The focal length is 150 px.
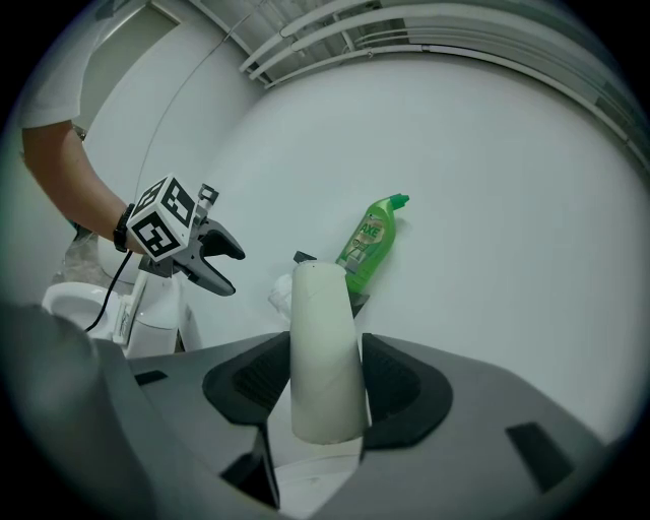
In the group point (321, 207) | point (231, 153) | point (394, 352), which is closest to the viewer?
point (394, 352)

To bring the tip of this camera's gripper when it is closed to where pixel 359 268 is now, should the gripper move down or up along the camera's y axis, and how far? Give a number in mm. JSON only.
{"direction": "up", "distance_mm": 32}

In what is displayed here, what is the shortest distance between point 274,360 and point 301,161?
0.649 m

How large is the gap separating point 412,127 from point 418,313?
0.545 metres

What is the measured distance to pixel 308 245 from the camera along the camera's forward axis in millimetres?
434

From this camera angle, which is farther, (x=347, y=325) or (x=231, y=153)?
(x=231, y=153)

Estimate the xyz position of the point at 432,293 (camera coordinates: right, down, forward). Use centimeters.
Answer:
(21.3, 7.1, 27.0)

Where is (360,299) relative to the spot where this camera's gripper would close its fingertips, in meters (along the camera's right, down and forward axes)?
(0.072, 0.027, 0.181)

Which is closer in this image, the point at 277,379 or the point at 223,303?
the point at 277,379

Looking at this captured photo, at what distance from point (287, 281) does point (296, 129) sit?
0.793 meters

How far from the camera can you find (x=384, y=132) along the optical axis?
1.332ft

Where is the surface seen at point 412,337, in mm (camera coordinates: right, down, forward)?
(174, 161, 266)

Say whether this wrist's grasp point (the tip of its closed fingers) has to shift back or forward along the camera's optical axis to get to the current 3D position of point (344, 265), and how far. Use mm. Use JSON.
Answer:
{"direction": "forward", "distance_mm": 204}

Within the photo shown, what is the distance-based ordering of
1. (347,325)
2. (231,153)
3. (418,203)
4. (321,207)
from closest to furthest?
(347,325) < (418,203) < (321,207) < (231,153)

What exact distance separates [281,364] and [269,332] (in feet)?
1.354

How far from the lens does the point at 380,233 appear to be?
290mm

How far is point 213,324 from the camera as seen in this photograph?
0.587 meters

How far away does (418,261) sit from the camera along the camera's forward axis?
29.5 centimetres

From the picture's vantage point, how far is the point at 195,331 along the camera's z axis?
674 mm

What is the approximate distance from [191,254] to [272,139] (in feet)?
2.925

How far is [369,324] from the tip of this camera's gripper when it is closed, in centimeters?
24.7

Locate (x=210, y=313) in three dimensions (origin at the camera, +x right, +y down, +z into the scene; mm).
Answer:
(-560, 268, 616)

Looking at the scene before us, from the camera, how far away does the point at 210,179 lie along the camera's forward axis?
1139 millimetres

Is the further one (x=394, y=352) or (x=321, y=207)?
(x=321, y=207)

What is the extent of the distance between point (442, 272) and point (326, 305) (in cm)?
29.0

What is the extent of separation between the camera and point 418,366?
5.1 centimetres

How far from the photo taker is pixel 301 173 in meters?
0.528
